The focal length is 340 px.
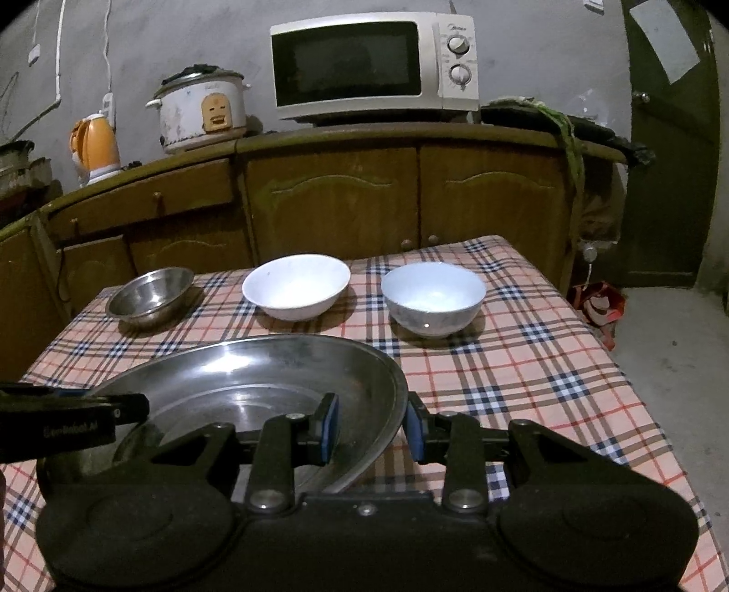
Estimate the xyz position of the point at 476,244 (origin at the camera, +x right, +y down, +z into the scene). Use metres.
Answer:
(0.235, -0.158, 0.683)

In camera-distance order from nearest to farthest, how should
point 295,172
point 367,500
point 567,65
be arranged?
point 367,500 → point 295,172 → point 567,65

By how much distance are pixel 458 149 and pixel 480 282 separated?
385mm

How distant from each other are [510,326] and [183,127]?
0.933m

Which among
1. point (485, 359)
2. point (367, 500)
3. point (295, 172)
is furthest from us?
point (295, 172)

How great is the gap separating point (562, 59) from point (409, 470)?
4.614 feet

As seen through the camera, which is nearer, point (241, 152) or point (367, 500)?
point (367, 500)

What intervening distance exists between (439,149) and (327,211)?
28.0 centimetres

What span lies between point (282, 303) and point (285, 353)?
286mm

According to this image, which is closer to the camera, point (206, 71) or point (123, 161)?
point (206, 71)

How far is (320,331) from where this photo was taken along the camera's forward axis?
45.6cm

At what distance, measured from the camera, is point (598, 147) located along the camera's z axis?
1.946 feet

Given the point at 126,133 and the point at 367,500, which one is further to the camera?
the point at 126,133

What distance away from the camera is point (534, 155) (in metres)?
0.623

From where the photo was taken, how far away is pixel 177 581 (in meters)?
0.033

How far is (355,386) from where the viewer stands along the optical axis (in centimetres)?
19.4

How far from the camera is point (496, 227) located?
0.718 m

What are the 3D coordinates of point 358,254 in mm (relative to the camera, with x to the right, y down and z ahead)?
(-15, -148, 768)

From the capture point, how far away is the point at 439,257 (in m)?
0.626

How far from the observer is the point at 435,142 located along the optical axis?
63.0 cm

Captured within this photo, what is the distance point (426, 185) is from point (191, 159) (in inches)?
21.21

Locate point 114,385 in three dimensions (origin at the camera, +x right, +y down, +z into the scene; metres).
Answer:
(-0.173, 0.046, 0.184)

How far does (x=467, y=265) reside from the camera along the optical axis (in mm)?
596
